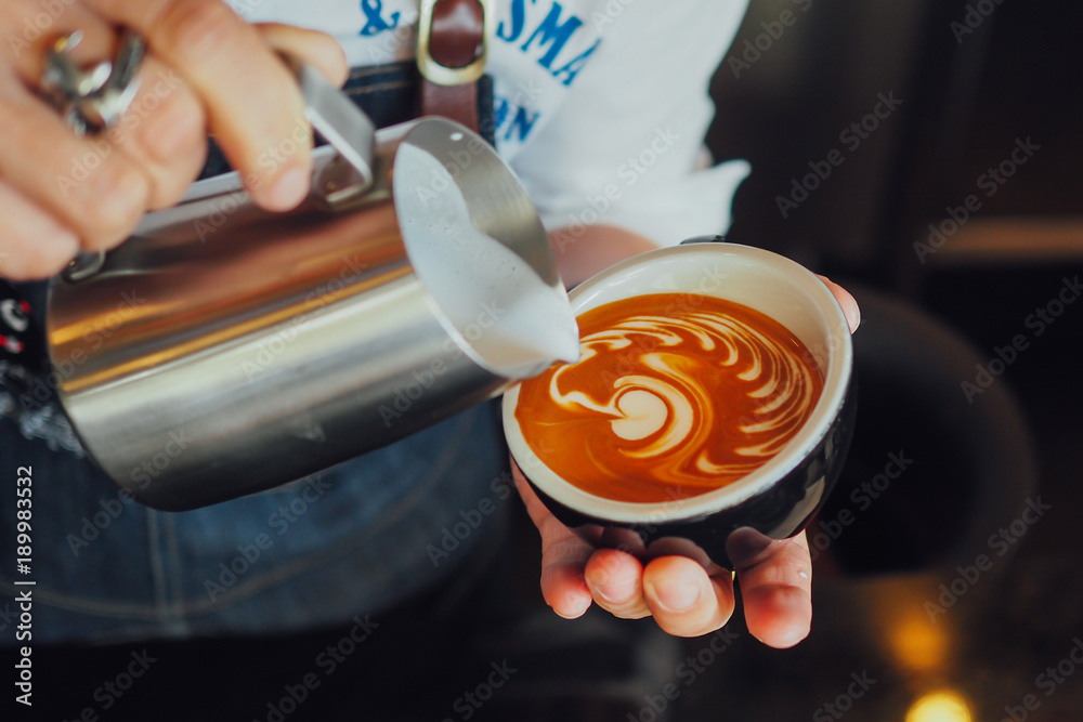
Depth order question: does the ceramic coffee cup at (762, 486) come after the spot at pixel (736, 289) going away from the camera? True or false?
false

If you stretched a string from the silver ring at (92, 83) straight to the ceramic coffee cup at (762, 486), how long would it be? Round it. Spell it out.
eight inches

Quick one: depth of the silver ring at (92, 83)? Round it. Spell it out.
ten inches

